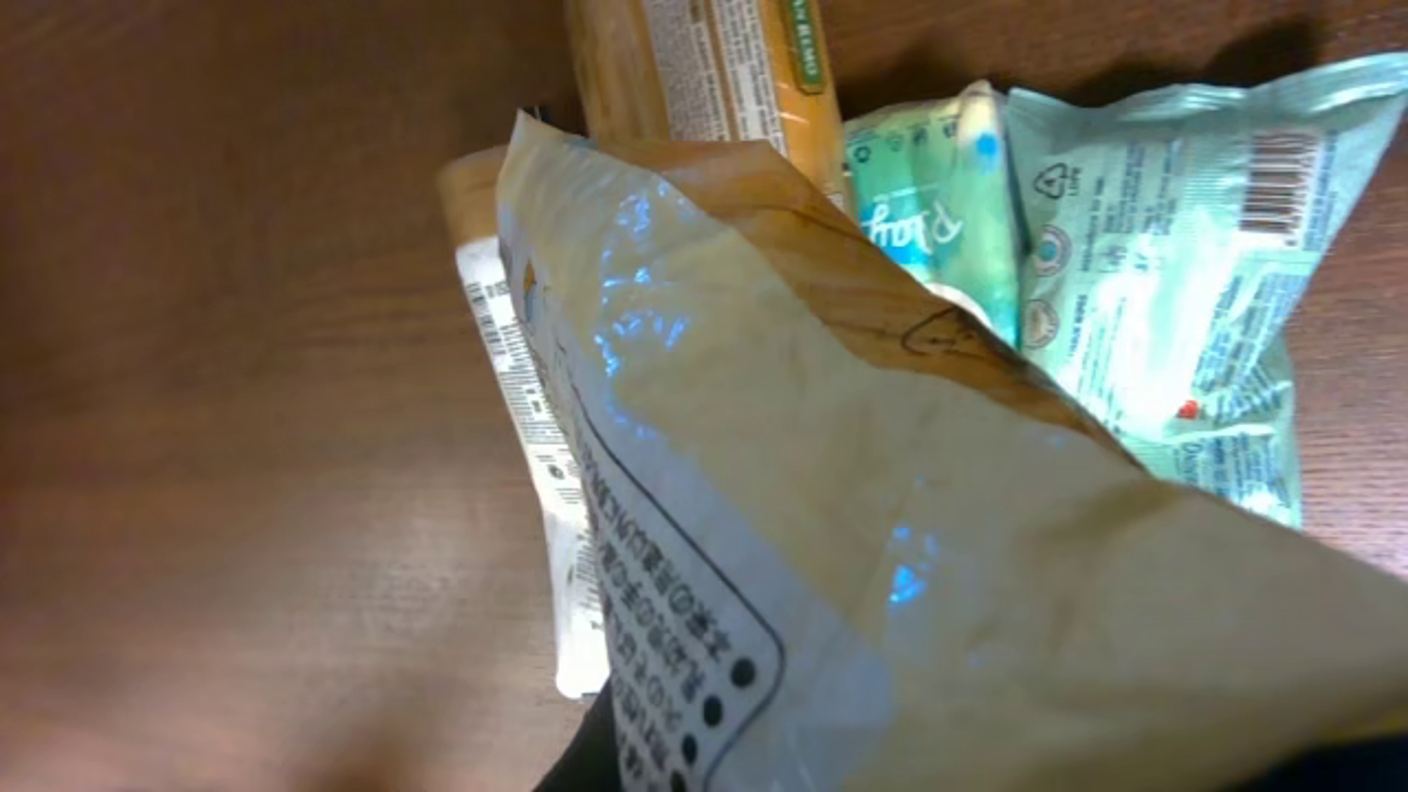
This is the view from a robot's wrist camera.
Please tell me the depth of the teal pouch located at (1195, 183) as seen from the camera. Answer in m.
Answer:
The camera is separated from the teal pouch located at (1195, 183) by 0.175 m.
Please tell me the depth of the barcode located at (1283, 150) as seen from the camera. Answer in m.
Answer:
The camera is separated from the barcode located at (1283, 150) by 0.169 m.
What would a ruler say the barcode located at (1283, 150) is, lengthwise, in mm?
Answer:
From one end to the other, the barcode located at (1283, 150) is roughly 24 mm.
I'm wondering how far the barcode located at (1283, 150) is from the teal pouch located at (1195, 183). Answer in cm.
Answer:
distance from the teal pouch located at (1195, 183) to the barcode located at (1283, 150) is roughly 1.9 cm
